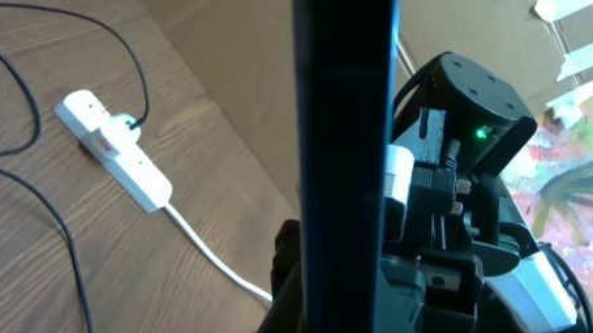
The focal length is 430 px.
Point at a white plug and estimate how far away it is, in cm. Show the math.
Location: (101, 129)
Opposite edges: (72, 93), (168, 197)
Apparent size = √((168 - 72)² + (197 - 93)²) = 142 px
True size ≈ 20.4 cm
Depth = focal length × true size / apparent size = 430 × 20.4 / 142 = 61.8 cm
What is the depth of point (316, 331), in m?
0.066
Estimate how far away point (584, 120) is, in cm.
99.6
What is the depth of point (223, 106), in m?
1.002
